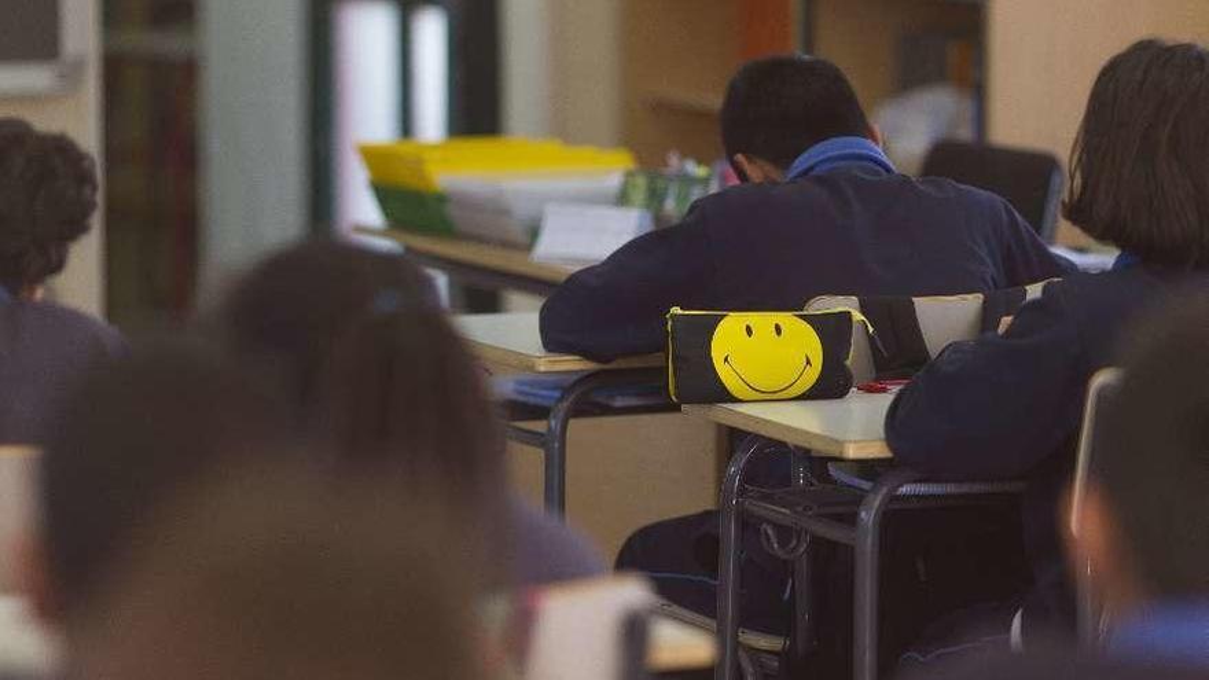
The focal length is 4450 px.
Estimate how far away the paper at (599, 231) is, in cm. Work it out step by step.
Edge pixels: (539, 224), (652, 228)
Actual size ≈ 22.9 cm
Size in the image = √((652 − 539)² + (228 − 224)²) = 113 px
Depth = focal length × actual size ÷ size in the image = 4450 × 22.9 ÷ 113 = 901.8 cm
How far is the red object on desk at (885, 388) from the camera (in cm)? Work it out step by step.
Edge pixels: (856, 389), (904, 385)
Actual size ≈ 6.8 cm
Size in the image = √((904 − 856)² + (389 − 385)²) = 48 px
Depth = focal length × actual size ÷ size in the image = 4450 × 6.8 ÷ 48 = 630.4 cm
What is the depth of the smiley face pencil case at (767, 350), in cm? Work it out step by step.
Edge pixels: (667, 339), (867, 340)
Actual size ≈ 26.7 cm
Size in the image = √((867 − 667)² + (340 − 339)²) = 200 px
Depth = focal length × actual size ÷ size in the image = 4450 × 26.7 ÷ 200 = 594.1 cm
